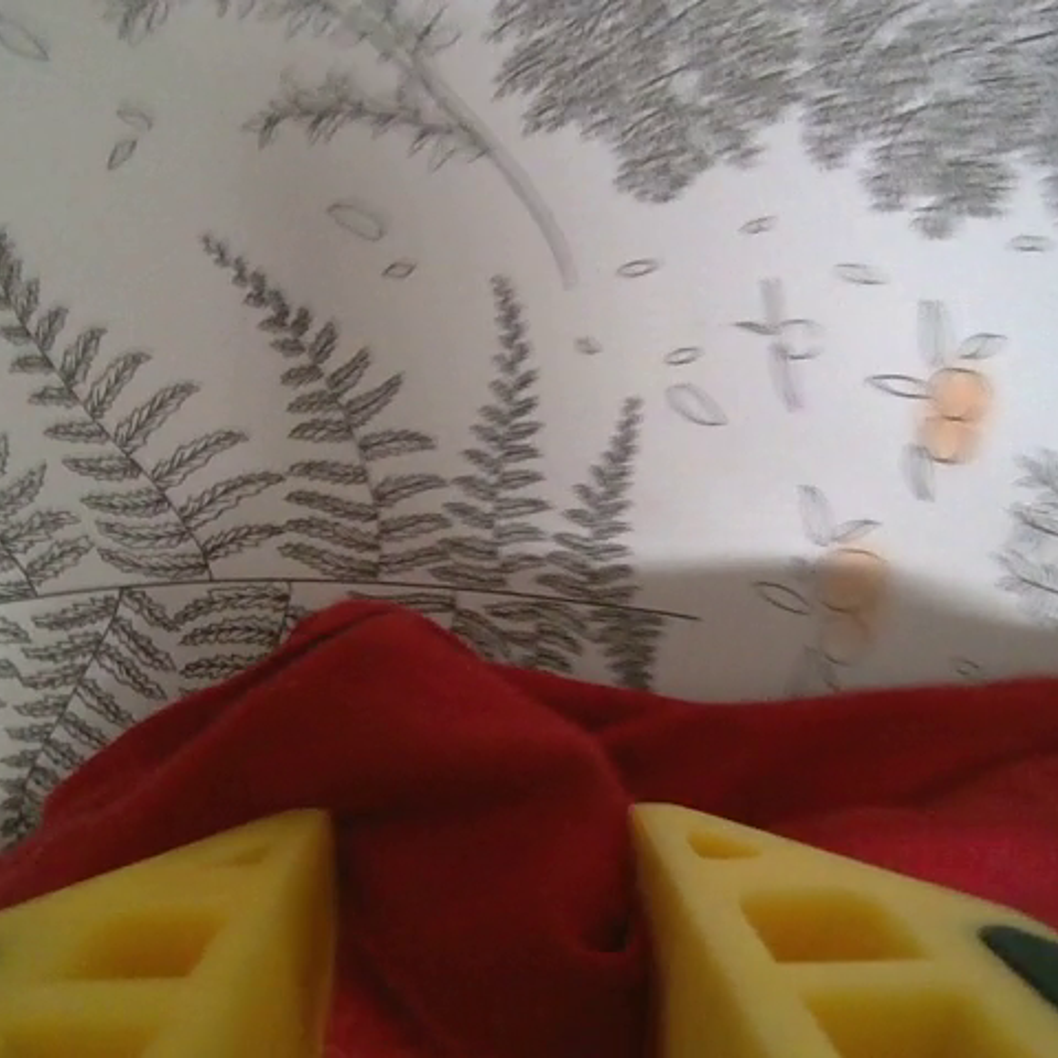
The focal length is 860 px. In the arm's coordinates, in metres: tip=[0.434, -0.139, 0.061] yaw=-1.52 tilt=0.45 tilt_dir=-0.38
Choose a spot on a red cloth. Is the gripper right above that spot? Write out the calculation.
Red cloth: at (481, 783)
Going straight down, the gripper lands at: (482, 844)
Error right in the picture ≈ -0.002 m
Error up in the picture ≈ 0.009 m
Picture right, in the arm's axes = (cos(yaw), sin(yaw)) = (cos(-1.52), sin(-1.52)) = (0.051, -0.999)
Picture up, in the arm's axes = (-sin(yaw), cos(yaw)) = (0.999, 0.051)
Move = error right * picture right + error up * picture up = -0.002 * (0.051, -0.999) + 0.009 * (0.999, 0.051) = (0.009, 0.002) m
Target = tip + move = (0.434, -0.139) + (0.009, 0.002) = (0.443, -0.137) m
Length of the move = sqrt(0.009^2 + 0.002^2) = 0.009 m
Lined up (within 0.02 m)? 0.009 < 0.02, so yes
